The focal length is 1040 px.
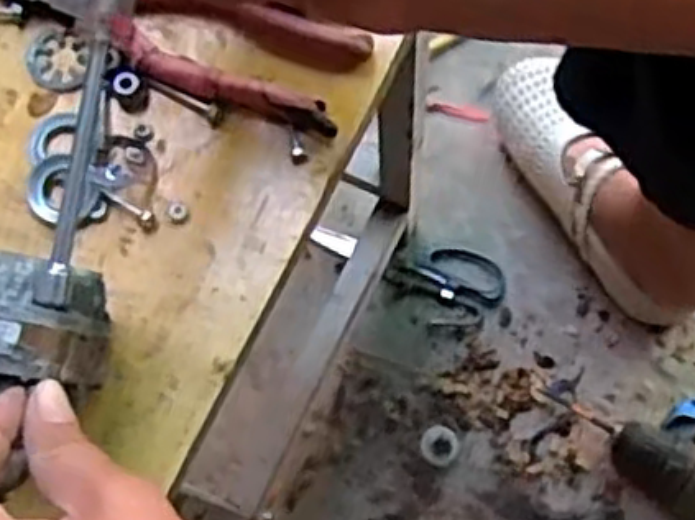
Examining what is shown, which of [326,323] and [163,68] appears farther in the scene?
[326,323]

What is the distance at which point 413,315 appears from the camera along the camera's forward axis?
0.878 meters

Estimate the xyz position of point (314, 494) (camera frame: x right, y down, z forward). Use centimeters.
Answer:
(-2.7, 19.5, 86.0)

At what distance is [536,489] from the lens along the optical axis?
0.831 meters

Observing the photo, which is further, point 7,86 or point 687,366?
point 687,366

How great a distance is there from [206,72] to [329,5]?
4.14 inches

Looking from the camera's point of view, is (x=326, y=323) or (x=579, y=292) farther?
(x=579, y=292)

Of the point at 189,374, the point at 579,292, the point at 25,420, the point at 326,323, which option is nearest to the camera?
the point at 25,420

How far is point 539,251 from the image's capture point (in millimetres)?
891

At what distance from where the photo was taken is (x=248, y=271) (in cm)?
45.0

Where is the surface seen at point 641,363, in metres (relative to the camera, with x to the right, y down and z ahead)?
(0.244, 0.086, 0.853)

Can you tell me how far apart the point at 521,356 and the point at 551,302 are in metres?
0.055

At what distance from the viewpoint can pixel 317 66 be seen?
475 mm

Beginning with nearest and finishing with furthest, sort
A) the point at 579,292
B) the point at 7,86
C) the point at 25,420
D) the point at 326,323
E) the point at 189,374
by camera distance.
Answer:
the point at 25,420 < the point at 189,374 < the point at 7,86 < the point at 326,323 < the point at 579,292

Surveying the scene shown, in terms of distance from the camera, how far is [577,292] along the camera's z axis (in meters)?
0.878

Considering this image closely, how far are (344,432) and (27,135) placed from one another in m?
0.453

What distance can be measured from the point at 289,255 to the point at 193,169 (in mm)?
59

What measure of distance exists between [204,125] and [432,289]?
0.445 meters

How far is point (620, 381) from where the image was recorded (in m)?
0.848

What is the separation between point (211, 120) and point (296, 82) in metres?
0.042

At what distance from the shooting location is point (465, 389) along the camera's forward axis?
85.6 centimetres

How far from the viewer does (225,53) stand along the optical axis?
47.8cm

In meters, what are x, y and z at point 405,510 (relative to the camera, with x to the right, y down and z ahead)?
(0.047, 0.205, 0.842)
